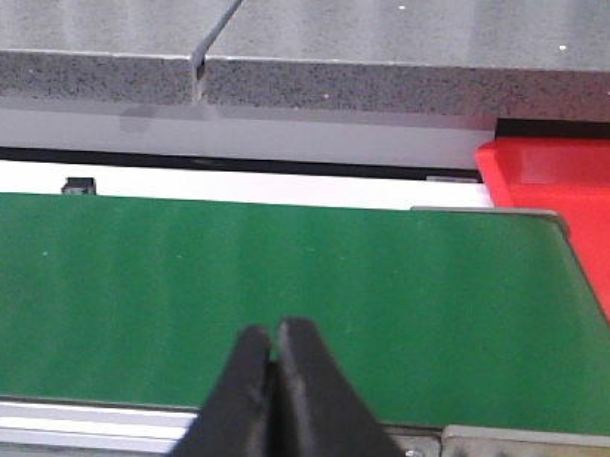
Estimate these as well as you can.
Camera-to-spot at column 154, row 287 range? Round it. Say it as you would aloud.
Thirty-two centimetres.
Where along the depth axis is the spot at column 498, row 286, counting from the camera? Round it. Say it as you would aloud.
Thirty-three centimetres.
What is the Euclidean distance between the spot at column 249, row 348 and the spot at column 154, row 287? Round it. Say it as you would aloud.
Twenty-two centimetres.
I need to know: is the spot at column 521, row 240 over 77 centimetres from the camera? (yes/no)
No.
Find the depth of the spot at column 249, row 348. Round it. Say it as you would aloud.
Eleven centimetres.
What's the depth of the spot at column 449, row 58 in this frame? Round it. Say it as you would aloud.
Fifty-two centimetres.
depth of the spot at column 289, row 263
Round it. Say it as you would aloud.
Thirty-four centimetres.
